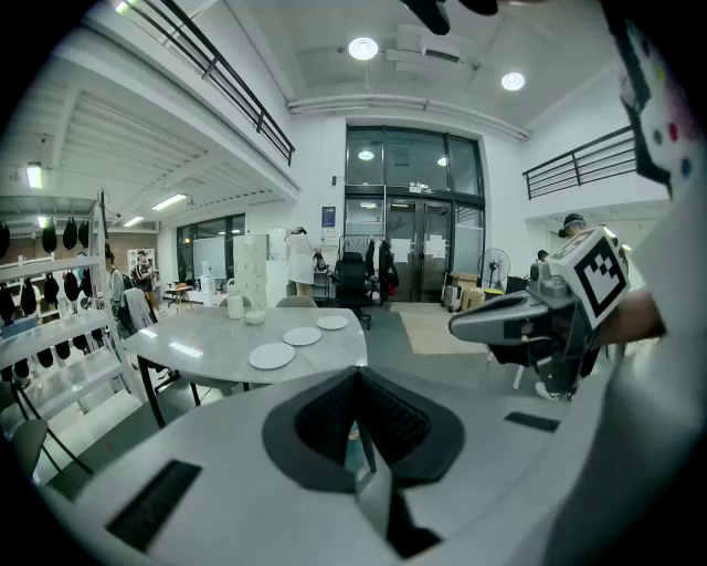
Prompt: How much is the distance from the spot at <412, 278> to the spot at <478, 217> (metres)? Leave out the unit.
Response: 2.355

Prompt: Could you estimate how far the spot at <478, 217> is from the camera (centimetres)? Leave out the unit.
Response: 340.7

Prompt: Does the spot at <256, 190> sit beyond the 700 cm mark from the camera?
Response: no

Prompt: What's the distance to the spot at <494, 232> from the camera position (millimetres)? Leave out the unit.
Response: 3069

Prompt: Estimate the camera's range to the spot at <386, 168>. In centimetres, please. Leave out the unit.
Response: 338.6

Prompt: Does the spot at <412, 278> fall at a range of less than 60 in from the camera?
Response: no

